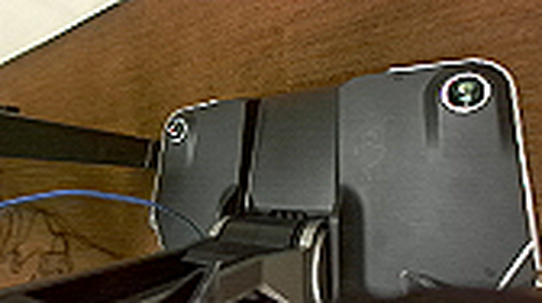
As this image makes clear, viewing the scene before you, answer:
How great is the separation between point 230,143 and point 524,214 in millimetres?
461

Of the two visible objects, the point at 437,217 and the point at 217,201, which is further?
the point at 217,201

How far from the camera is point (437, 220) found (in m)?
0.40

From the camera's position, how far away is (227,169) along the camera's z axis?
1.887 feet

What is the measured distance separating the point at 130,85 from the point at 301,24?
27.52 inches

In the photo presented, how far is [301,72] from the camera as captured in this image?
27.60 inches

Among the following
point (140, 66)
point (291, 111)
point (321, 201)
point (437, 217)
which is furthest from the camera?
point (140, 66)

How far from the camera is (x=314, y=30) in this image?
0.70 m

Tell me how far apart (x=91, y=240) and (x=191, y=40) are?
857mm

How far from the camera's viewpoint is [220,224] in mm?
456

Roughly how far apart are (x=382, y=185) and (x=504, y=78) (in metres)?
0.21

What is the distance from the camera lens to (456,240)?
1.251 feet

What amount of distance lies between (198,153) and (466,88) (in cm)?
48.6

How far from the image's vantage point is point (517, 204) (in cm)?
35.6

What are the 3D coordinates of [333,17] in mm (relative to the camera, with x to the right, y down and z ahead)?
(148, -313, 682)

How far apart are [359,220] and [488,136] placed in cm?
20.1

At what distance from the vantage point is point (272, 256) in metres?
0.33

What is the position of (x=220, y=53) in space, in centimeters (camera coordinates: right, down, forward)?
(-14.0, -27.8, 82.6)

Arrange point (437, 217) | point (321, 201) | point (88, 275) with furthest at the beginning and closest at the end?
point (321, 201) > point (437, 217) > point (88, 275)

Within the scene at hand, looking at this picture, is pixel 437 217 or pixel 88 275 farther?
pixel 437 217

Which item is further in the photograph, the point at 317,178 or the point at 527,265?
the point at 317,178

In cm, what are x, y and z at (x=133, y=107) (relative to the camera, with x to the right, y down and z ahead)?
(-50.1, -16.0, 107.1)

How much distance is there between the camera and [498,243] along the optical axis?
358 millimetres
